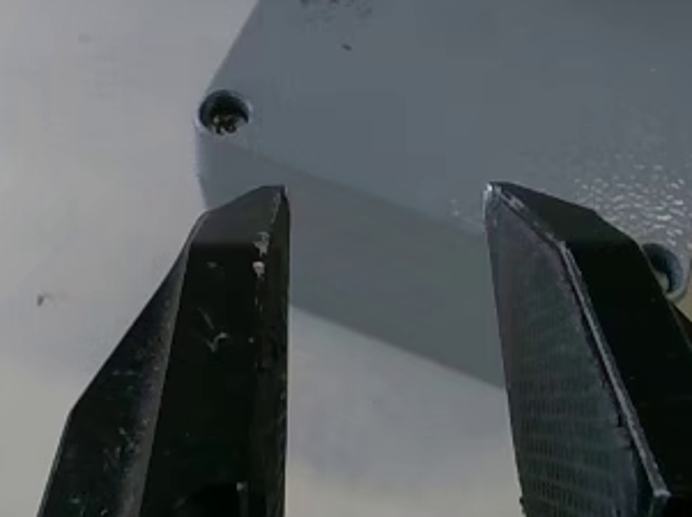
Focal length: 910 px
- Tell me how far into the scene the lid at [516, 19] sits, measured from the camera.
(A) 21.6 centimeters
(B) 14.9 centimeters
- B
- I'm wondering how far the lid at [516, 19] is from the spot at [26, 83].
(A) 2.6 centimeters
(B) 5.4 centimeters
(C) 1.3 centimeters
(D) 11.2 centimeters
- D
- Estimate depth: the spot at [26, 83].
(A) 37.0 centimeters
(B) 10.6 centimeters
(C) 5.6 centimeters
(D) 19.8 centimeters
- D
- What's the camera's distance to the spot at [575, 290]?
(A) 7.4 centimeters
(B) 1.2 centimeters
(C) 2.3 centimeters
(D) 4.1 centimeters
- A
